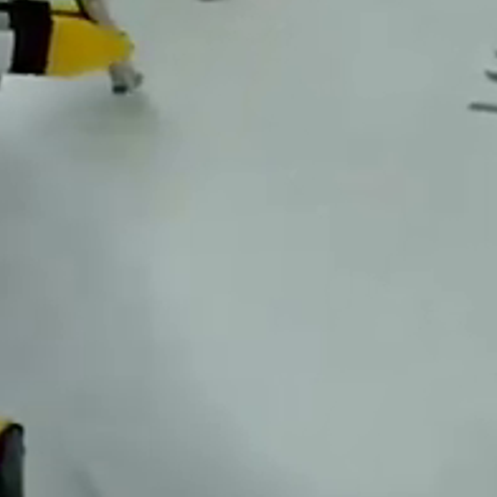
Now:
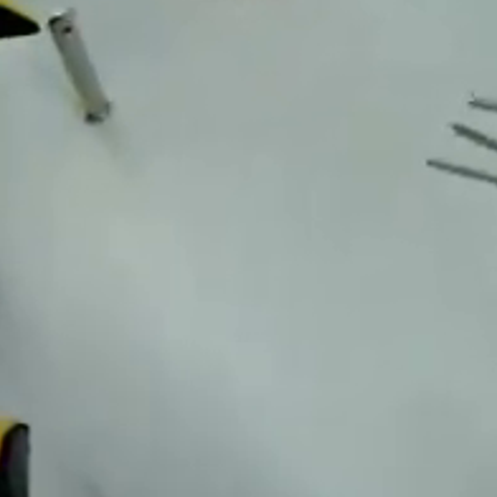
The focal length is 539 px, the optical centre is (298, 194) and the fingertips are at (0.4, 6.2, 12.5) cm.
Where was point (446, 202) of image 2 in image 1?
[490, 137]
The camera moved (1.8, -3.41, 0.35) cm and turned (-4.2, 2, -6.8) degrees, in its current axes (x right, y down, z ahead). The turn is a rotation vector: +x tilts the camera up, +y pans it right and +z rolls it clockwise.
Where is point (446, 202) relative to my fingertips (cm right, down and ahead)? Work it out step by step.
In image 1: (490, 137)
Lens distortion: small
Corrected for the turn = (490, 137) rotated by (4.2, -2, 6.8) degrees = (478, 120)
Shift in y = 120 - 202 = -82 px
Pixels from centre = 120 - 194 = -74 px
Depth = (focal length · move down - pixels from centre · move ahead) / shift = (539 · (-3.41) - (-74) · 0.35) / (-82) = (-1837.99 - (-25.9)) / (-82) = -1812.09 / (-82) = 22.1 cm
Right of the camera = (x - centre x) · depth / focal length = (446 - 298) · 22.1 / 539 = 6.1 cm
Down from the camera = (y - centre y) · depth / focal length = (202 - 194) · 22.1 / 539 = 0.3 cm
From the fingertips = (right, down, depth) - fingertips = (6.1, 0.3, 22.1) - (0.4, 6.2, 12.5) = (5.7, -5.9, 9.6) cm
Between the fingers? no
